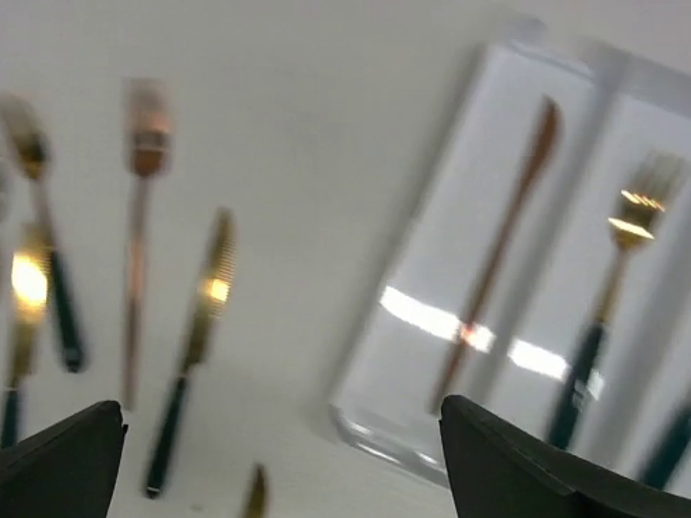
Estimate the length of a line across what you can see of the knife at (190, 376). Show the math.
Physical size ≈ 18.9 cm
Edge pixels: (158, 495), (233, 217)
Apparent size = √((233 - 158)² + (495 - 217)²) = 288 px
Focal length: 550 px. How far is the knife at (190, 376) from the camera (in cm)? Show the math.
Distance = focal length × physical size / apparent size = 550 × 18.9 / 288 = 36.1 cm
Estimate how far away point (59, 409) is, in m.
0.37
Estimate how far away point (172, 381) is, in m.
0.36
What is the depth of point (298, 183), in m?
0.36
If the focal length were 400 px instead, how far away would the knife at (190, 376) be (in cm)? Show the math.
Distance = focal length × physical size / apparent size = 400 × 18.9 / 288 = 26.2 cm
